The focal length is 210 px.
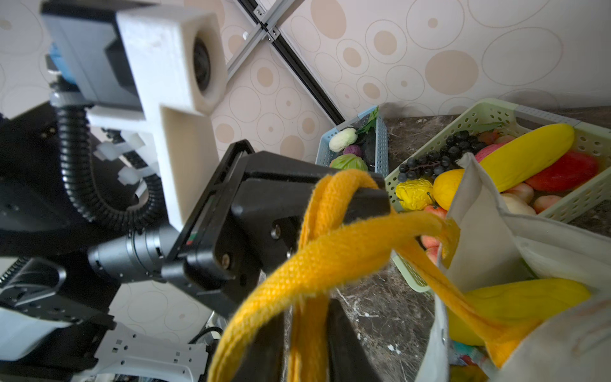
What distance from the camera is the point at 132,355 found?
34.4 cm

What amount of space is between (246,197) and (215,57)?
0.058 metres

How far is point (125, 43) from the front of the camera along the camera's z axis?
6.5 centimetres

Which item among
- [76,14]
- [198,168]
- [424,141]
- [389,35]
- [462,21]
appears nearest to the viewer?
[76,14]

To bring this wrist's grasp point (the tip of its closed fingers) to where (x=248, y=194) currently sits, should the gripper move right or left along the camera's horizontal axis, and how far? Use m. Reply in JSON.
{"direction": "left", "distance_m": 0.028}

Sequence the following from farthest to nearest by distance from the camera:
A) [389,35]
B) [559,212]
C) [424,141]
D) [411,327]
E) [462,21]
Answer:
[424,141] → [389,35] → [462,21] → [411,327] → [559,212]

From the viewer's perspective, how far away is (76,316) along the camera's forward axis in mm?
157

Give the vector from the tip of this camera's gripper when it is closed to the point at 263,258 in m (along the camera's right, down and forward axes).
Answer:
(-0.024, -0.012, 0.033)

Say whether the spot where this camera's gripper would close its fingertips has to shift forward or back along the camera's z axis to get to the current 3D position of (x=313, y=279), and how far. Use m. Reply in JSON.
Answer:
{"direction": "back", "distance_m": 0.029}

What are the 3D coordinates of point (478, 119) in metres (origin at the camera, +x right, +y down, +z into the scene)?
(0.331, -0.126, 0.409)

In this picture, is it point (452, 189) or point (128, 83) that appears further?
point (452, 189)

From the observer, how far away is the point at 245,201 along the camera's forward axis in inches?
4.15

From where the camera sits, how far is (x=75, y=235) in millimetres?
118

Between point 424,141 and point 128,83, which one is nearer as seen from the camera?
point 128,83

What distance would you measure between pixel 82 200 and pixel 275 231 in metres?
0.099

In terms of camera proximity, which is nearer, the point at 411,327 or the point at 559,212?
the point at 559,212

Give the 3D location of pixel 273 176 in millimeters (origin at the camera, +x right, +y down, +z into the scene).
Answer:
(-18, -7, 121)

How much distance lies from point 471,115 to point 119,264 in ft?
1.772

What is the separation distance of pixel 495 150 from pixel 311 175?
384 millimetres

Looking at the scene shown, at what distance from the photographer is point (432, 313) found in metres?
0.345

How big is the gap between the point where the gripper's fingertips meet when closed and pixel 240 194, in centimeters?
6.0

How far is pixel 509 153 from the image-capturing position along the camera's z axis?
0.968 feet

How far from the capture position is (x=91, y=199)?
0.111 m

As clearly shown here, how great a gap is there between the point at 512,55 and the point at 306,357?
1.793ft

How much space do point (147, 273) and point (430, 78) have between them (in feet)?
2.019

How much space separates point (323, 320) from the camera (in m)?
0.073

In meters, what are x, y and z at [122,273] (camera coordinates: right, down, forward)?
(-0.127, 0.055, 0.148)
